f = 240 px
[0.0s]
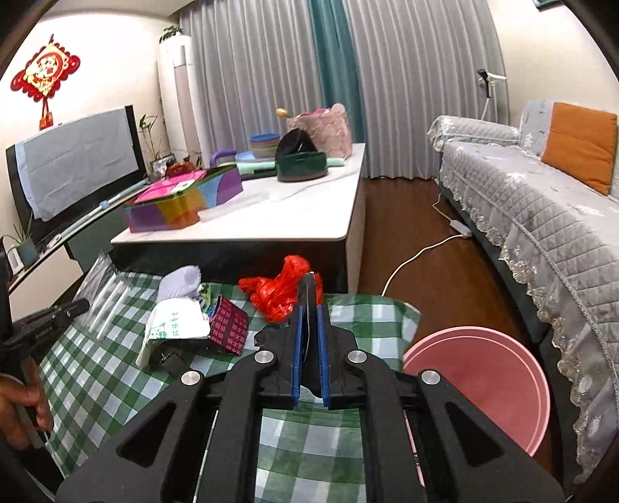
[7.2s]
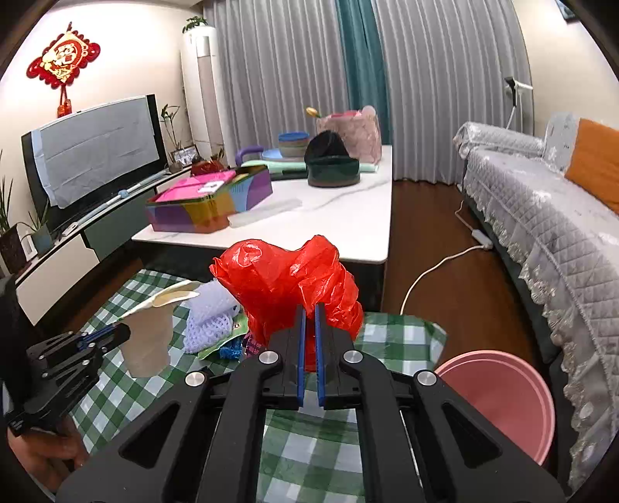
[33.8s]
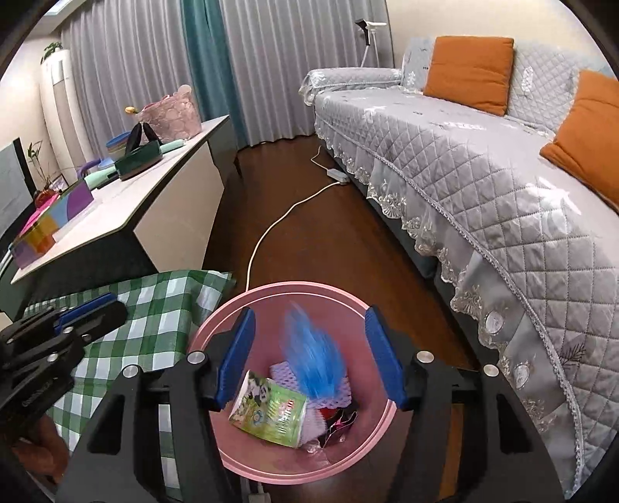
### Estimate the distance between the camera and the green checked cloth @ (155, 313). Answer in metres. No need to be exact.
Roughly 0.26 metres.

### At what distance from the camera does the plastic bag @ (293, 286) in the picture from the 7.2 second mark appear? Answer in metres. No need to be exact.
Roughly 0.12 metres.

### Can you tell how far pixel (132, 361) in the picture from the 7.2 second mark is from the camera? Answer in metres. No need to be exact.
Roughly 0.18 metres.

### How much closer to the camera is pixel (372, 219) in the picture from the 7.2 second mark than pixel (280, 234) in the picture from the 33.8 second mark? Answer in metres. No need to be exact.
0.48 metres.

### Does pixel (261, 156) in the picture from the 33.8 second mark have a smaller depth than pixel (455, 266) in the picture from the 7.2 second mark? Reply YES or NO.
NO.

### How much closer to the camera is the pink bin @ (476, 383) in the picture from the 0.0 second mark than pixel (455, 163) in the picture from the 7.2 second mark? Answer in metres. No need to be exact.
1.40 metres.

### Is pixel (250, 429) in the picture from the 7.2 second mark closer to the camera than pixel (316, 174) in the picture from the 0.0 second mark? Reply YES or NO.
YES.

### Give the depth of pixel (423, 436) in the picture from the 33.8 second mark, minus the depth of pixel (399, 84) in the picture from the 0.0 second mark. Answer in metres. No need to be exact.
-1.49 metres.

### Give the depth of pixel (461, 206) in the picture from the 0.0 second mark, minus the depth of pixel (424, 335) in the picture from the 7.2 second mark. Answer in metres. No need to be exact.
0.77 metres.

